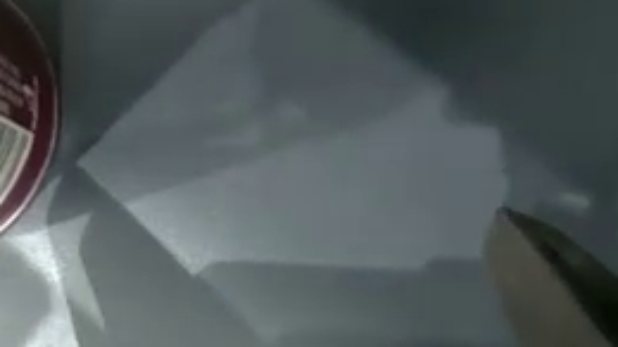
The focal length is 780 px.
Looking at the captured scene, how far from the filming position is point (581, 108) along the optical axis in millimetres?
175

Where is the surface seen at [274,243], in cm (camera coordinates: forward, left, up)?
(17.3, 0.8, -1.6)

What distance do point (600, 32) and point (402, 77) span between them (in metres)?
0.039

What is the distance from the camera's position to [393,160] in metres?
0.175

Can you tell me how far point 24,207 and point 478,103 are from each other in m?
0.102

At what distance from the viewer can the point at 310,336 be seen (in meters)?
0.170

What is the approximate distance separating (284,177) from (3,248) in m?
0.068

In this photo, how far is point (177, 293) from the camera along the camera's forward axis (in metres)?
0.172

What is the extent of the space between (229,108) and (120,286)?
1.87 inches

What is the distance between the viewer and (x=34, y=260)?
0.173 metres

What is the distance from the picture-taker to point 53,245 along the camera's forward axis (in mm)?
174

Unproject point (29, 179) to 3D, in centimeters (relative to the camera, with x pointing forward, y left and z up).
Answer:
(16.1, 6.0, -0.1)

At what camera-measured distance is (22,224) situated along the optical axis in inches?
6.87

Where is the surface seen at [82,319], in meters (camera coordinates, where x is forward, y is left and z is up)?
(0.171, 0.052, -0.034)

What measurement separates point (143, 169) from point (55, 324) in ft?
0.136

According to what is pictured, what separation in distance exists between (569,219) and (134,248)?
0.091 metres

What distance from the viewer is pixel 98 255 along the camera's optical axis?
0.569ft

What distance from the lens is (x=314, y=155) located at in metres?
0.176
